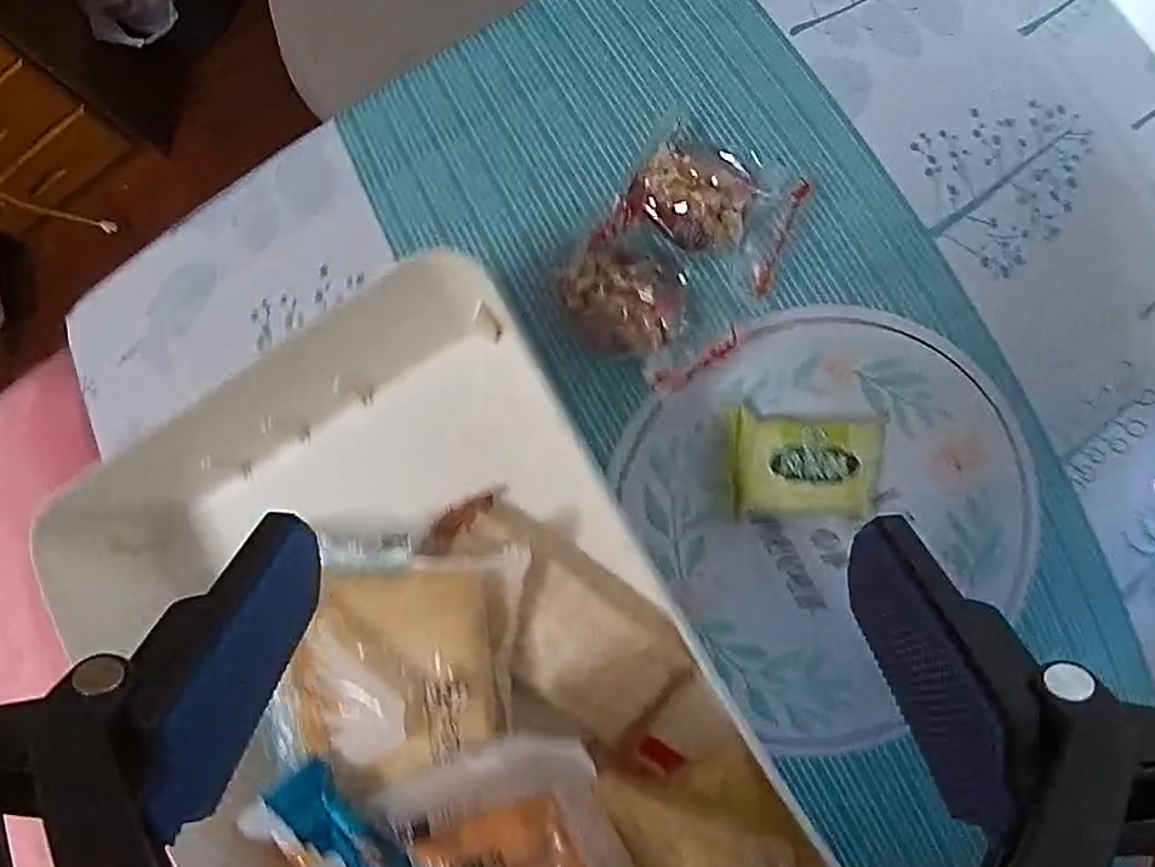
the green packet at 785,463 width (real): 40 mm.
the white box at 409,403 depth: 340 mm.
